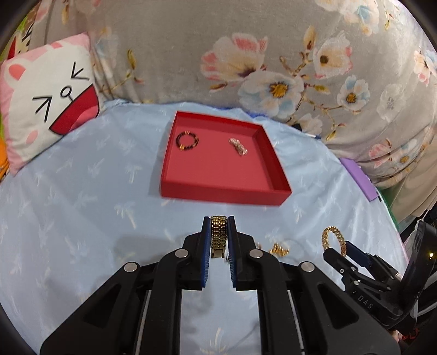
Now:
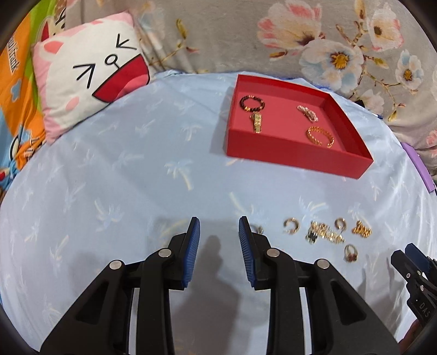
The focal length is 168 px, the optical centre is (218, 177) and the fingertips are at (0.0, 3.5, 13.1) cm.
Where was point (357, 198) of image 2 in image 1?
[276, 224]
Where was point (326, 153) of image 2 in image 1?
[242, 192]
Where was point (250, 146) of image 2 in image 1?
[178, 191]
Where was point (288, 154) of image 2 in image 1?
[210, 195]
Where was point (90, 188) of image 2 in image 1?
[59, 226]
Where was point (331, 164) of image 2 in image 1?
[251, 199]
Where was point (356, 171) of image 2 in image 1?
[276, 201]
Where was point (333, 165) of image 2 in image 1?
[253, 199]
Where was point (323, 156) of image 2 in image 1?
[241, 194]
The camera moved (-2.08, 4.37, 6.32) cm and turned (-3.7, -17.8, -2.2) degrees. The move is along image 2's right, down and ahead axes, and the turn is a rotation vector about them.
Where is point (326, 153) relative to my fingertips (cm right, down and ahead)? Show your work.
Same point in image 1: (242, 192)
Lens distortion: too large to triangulate
Depth ≈ 19.5 cm
Right of the camera ≈ 14.7 cm
Down from the camera ≈ -3.3 cm
From the fingertips = (right, down, depth) − fingertips = (14.7, -3.3, 19.5) − (0.0, 3.5, 13.1) = (14.7, -6.8, 6.4) cm
If I closed now, would that point be between the fingertips? no
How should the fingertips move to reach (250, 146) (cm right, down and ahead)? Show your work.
Same point in image 1: (178, 191)
Lens distortion: small
Corrected for the turn = (178, 191) rotated by (3.7, 17.8, 2.2) degrees = (231, 179)
Disparity in y = 179 − 146 = 33 px
Pixels from centre = 179 − 177 = 2 px
Depth = (focal length × move down − pixels from centre × move ahead) / disparity = (168 × 4.37 − 2 × 6.32) / 33 = (734.16 − 12.64) / 33 = 721.52 / 33 = 21.9 cm
Right of the camera = (x − centre x) × depth / focal length = (250 − 218) × 21.9 / 168 = 4.2 cm
Down from the camera = (y − centre y) × depth / focal length = (146 − 177) × 21.9 / 168 = -4.0 cm
From the fingertips = (right, down, depth) − fingertips = (4.2, -4.0, 21.9) − (0.0, 3.5, 13.1) = (4.2, -7.5, 8.8) cm
If I closed now, would that point be between the fingertips? no
